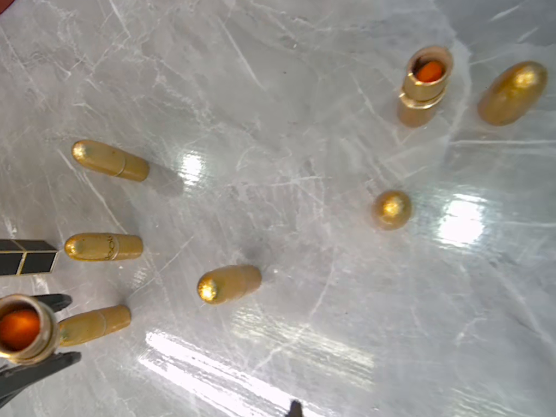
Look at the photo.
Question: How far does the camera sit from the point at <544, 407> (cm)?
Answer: Its depth is about 21.8 centimetres.

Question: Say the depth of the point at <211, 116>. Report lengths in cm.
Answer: Depth: 27.2 centimetres.

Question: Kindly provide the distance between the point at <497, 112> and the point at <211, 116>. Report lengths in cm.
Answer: It comes to 16.1 centimetres.

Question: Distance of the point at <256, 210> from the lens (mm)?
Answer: It's about 258 millimetres away.

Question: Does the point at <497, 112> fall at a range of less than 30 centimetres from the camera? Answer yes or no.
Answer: Yes.

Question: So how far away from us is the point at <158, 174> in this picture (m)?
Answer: The depth is 0.278 metres.

